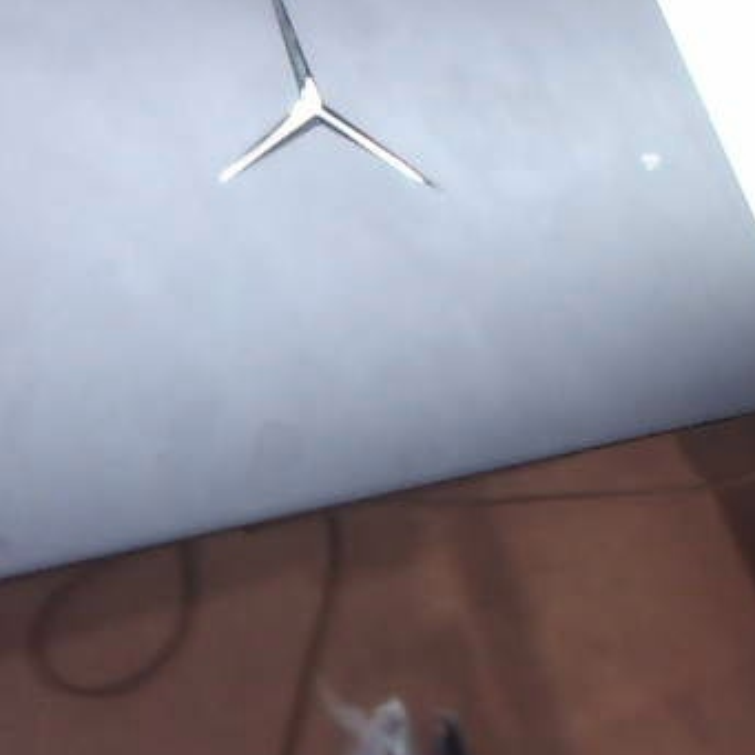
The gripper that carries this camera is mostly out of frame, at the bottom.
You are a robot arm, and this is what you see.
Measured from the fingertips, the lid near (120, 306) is 5 inches away.
